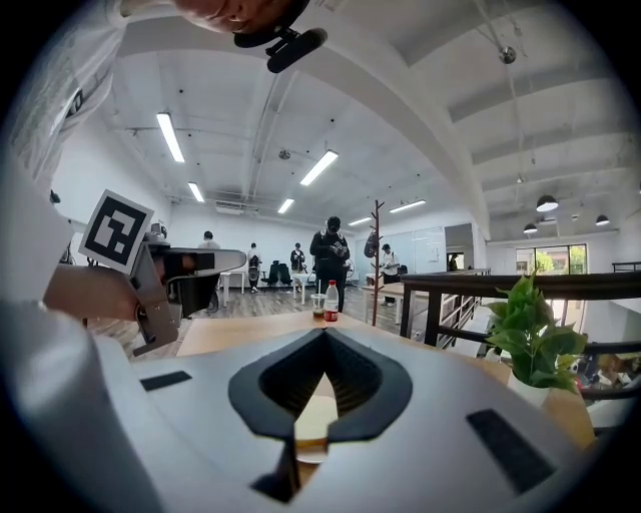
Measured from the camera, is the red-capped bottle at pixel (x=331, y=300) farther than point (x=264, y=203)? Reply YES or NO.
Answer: NO
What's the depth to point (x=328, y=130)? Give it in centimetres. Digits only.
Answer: 248.4
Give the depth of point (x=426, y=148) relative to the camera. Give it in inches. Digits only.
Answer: 43.1
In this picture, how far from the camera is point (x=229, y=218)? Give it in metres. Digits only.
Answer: 4.911
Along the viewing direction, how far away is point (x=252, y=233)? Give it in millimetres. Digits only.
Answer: 5252
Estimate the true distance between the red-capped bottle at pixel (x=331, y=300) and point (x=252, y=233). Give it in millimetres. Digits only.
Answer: 5407
